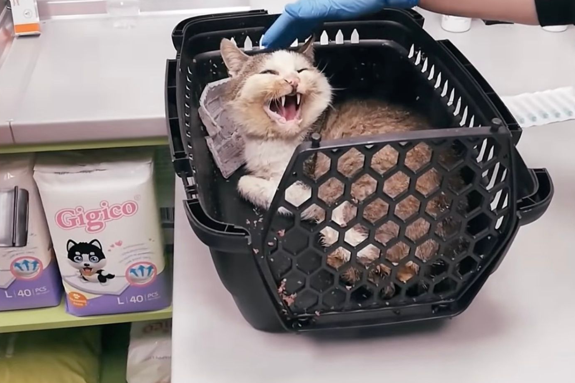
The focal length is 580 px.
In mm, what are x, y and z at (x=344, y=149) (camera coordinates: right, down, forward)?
(51, -38, 523)

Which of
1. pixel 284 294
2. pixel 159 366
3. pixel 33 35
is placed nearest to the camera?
pixel 284 294

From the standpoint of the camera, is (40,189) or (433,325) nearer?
(433,325)

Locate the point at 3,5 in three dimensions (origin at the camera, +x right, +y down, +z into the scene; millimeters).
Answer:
(-600, -394, 1219)

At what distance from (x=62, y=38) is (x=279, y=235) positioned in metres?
0.81

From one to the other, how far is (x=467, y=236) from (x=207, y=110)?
50 centimetres

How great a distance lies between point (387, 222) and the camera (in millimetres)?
619

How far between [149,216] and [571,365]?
0.72 metres

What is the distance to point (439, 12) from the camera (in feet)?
2.52

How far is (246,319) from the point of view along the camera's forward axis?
679mm

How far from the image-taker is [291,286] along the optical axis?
0.66m

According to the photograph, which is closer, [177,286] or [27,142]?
[177,286]

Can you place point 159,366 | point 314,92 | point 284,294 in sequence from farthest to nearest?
point 159,366
point 314,92
point 284,294

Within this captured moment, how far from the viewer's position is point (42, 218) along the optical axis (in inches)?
42.4

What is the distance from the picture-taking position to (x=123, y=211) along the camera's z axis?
1038mm

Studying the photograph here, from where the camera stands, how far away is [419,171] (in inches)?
21.9

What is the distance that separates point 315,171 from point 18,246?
578 mm

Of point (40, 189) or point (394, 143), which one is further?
point (40, 189)

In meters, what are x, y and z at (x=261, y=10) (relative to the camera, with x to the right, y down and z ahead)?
(-0.04, -0.32, 1.01)

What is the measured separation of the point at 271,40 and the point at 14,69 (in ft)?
1.66

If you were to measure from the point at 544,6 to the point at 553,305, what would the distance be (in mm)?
353

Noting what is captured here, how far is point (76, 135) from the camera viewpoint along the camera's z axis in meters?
0.95

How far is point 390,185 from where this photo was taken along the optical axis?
2.51 ft
